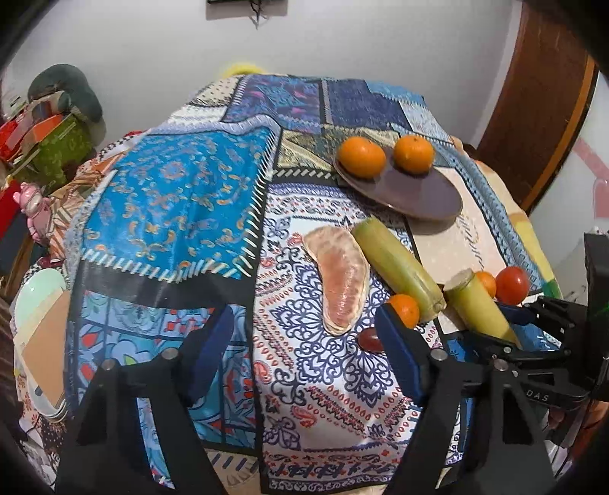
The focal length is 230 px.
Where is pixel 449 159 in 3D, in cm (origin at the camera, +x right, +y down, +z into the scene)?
(29.3, -17.4, 38.7)

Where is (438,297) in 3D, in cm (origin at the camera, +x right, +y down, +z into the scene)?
(11.2, 4.4, 17.1)

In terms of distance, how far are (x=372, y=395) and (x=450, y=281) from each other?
0.442 ft

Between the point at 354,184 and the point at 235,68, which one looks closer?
the point at 354,184

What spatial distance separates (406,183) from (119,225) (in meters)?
0.371

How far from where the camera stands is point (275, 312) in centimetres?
17.8

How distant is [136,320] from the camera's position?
0.556 ft

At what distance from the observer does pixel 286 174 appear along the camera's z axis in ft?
0.959

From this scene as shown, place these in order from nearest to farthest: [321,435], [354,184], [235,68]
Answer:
1. [321,435]
2. [354,184]
3. [235,68]

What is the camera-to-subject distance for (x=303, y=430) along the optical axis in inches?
4.53

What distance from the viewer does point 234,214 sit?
23.9 centimetres

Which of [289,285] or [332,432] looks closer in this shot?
[332,432]

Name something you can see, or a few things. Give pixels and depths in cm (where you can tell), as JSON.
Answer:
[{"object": "board", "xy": [49, 346]}, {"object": "pink pomelo segment", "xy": [343, 282], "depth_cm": 19.1}, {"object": "brown door", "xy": [533, 114]}, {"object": "pink toy", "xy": [32, 206]}, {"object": "dark grape", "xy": [370, 339], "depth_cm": 16.3}]

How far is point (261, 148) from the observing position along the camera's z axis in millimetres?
298

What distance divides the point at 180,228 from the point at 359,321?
19.1cm

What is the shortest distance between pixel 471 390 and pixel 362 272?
0.483 feet

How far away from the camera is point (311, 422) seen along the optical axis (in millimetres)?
118

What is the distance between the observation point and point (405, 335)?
0.267ft
